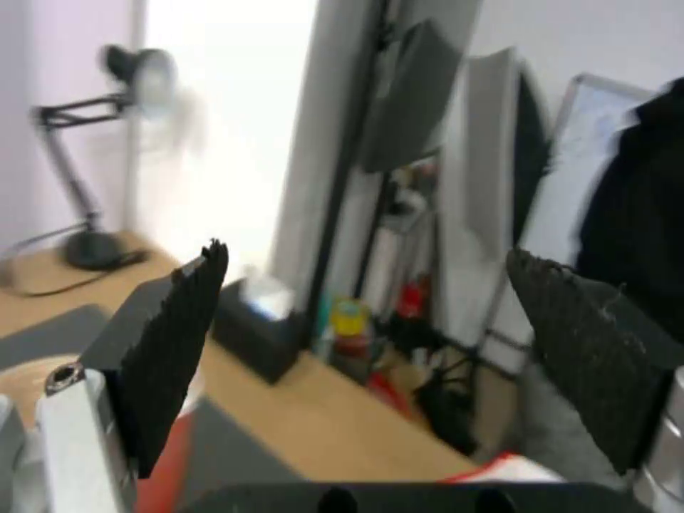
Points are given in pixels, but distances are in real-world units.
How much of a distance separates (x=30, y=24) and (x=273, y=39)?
824mm

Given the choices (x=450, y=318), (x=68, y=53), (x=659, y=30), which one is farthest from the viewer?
(x=450, y=318)

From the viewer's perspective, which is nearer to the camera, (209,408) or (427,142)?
(209,408)

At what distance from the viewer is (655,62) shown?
2.055 metres

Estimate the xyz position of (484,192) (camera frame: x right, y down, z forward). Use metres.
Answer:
(0.682, -0.226, 1.654)

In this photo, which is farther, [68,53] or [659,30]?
[659,30]

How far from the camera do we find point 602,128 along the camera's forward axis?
6.507 ft

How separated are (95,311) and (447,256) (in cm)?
247.0

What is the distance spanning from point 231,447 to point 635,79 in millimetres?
2713

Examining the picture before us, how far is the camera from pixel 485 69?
1.465 meters

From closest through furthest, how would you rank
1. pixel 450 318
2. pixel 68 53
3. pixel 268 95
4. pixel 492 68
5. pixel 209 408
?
pixel 209 408 → pixel 268 95 → pixel 68 53 → pixel 492 68 → pixel 450 318

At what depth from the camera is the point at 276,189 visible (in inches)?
34.12

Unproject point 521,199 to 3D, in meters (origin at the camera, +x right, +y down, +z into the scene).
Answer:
(0.810, -0.191, 1.548)

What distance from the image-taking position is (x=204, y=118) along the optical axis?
2.999 ft

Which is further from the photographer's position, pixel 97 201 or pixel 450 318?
pixel 450 318

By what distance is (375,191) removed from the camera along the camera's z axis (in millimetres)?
1388

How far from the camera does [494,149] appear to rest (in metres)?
1.465

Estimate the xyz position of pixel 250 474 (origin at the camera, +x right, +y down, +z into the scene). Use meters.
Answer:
(-0.161, 0.288, 0.605)

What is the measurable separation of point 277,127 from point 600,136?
2.051 m

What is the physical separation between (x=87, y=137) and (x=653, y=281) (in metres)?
1.500

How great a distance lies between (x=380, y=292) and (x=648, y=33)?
6.533ft

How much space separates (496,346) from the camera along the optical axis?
272.7 cm

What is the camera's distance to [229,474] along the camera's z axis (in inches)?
23.46
